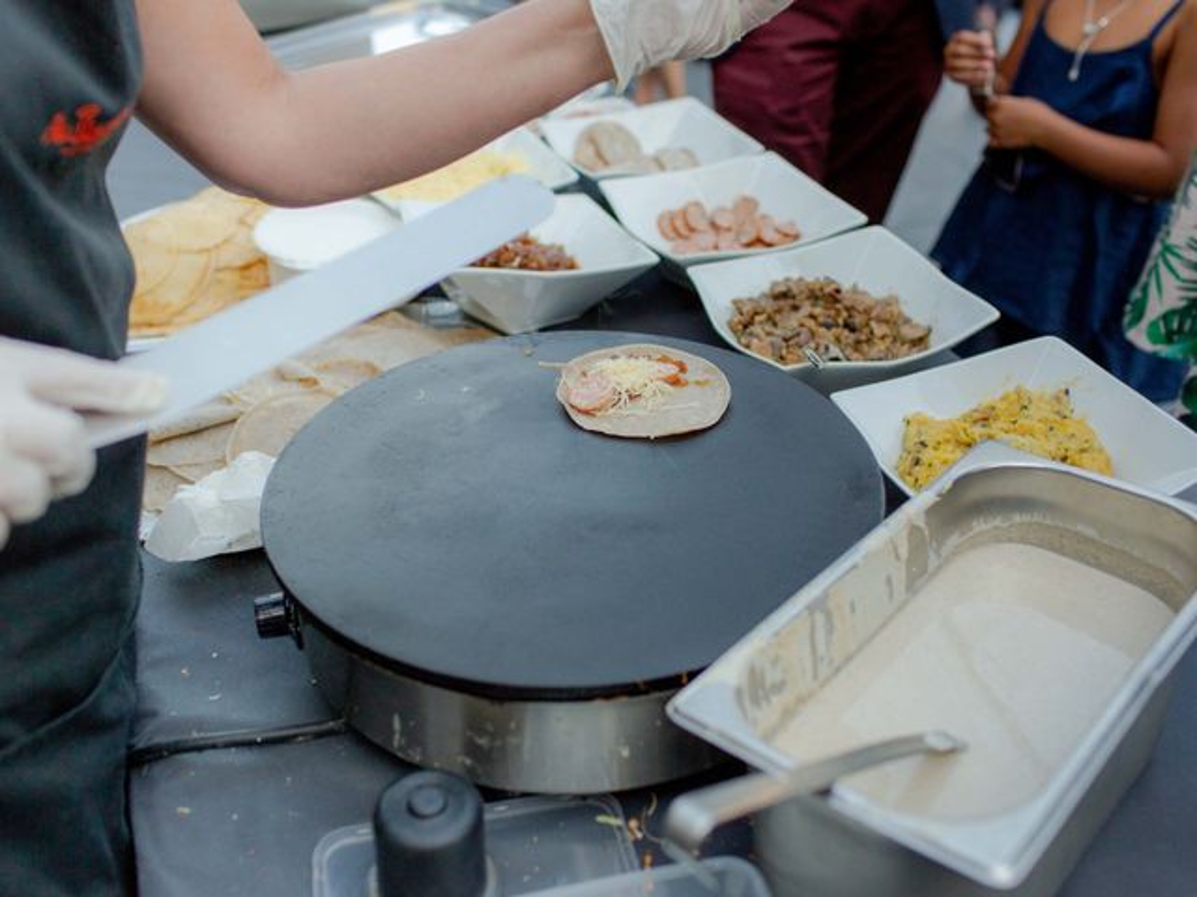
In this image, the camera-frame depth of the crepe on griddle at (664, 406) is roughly 1.185 m.
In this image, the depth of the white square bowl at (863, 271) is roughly 1.608 m.
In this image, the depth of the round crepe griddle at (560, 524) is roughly 1.066 m.
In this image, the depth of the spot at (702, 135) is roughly 2.009 m.
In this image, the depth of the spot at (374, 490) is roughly 1.094 m.
